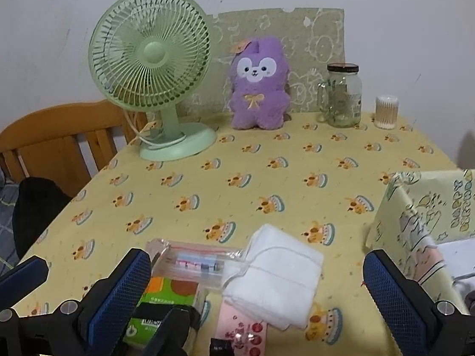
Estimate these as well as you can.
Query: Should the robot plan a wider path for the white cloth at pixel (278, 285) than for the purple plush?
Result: No.
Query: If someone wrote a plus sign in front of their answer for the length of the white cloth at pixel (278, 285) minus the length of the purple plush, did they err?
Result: Yes.
